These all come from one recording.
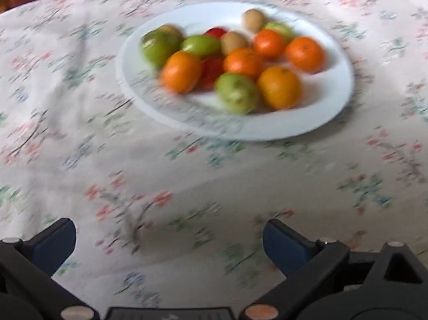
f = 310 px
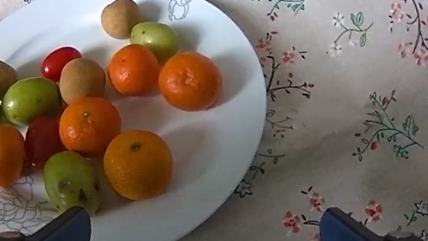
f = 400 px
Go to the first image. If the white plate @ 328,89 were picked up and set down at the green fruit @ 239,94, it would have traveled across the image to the left.
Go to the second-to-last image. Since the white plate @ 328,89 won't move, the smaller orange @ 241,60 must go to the right in the image to meet it.
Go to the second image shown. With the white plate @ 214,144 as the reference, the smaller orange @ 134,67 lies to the left in the picture.
